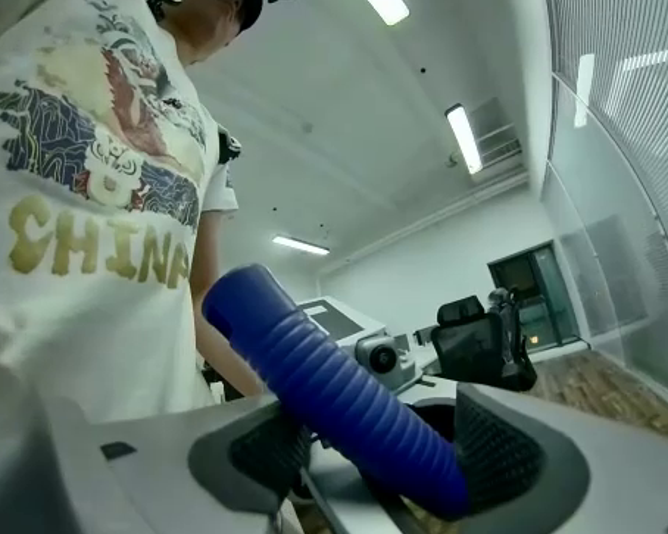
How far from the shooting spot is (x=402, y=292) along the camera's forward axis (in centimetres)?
455.9

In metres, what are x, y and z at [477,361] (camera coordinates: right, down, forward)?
(0.972, 0.659, 1.247)

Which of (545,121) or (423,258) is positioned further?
(423,258)

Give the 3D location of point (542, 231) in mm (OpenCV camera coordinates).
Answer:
(3558, -671, 2796)

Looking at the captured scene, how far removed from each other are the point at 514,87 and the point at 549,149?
2.768 feet

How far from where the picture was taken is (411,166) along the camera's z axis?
3.598m

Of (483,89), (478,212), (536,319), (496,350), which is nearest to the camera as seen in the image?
(496,350)

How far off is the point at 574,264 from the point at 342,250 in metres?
4.972

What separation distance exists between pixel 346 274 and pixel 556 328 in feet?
15.672

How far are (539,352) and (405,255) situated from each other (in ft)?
10.742

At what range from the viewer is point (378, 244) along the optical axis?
16.287 feet

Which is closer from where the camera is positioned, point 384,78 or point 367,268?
point 384,78

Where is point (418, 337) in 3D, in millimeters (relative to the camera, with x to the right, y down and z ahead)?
(1281, 1099, 3138)

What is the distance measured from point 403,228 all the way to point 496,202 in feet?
6.431

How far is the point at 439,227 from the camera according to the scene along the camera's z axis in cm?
417.9

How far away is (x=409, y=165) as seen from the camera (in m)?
3.562

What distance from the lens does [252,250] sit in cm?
523.2

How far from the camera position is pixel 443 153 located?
3.321 meters

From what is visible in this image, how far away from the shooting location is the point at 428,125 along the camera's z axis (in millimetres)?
2849

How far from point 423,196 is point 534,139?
2573 mm

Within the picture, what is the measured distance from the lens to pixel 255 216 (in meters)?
4.295

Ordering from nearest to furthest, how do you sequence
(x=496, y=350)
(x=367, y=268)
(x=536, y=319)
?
(x=496, y=350) → (x=536, y=319) → (x=367, y=268)
